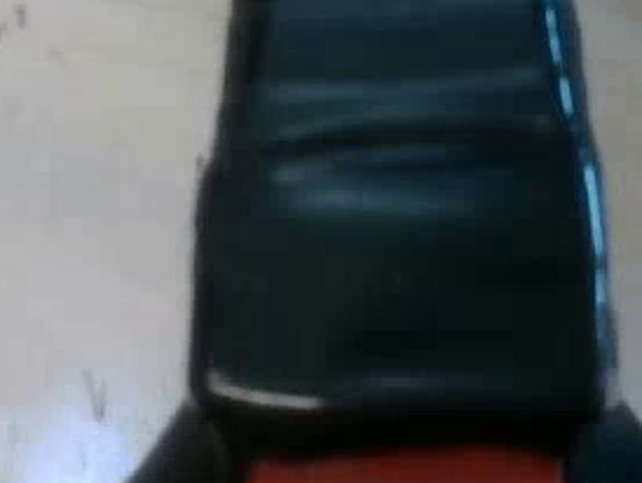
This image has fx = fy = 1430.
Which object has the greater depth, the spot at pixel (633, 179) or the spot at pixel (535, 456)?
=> The spot at pixel (633, 179)
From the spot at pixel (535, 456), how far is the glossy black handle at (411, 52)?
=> Approx. 2.8 centimetres
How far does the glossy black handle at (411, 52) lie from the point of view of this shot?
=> Approx. 9.5 centimetres
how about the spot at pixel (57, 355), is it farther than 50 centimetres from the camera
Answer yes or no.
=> No
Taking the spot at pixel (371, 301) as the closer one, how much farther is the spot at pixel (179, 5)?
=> Approx. 19.1 centimetres
